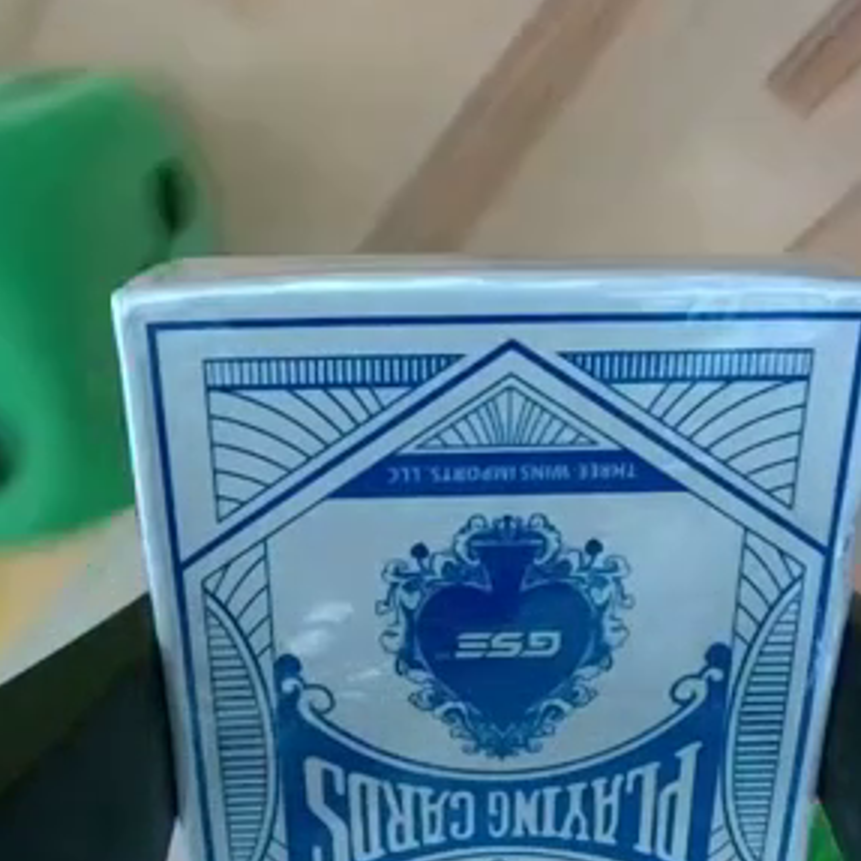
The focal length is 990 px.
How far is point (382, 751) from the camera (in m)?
0.093
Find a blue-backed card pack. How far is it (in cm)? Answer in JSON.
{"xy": [505, 469], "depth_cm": 8.4}
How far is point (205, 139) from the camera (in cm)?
22.0
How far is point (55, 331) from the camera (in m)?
0.161
